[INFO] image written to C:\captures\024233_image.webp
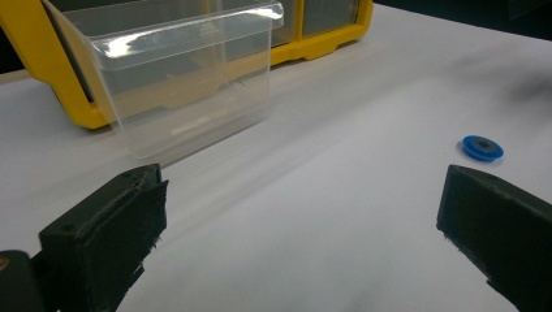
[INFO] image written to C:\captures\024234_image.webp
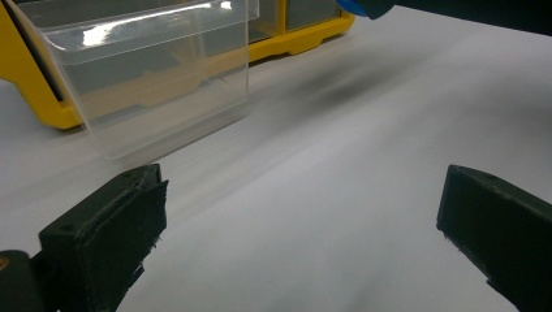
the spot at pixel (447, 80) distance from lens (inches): 13
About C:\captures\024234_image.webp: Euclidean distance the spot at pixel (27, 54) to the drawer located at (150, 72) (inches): 4
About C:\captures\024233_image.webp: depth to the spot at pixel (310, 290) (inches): 6
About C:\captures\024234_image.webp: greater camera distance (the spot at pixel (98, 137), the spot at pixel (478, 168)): spot at pixel (478, 168)
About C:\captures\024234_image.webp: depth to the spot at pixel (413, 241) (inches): 7
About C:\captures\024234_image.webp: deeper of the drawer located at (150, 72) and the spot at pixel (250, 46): spot at pixel (250, 46)
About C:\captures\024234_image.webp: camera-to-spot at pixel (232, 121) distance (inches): 10
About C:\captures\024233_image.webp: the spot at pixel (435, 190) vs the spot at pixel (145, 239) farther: spot at pixel (435, 190)
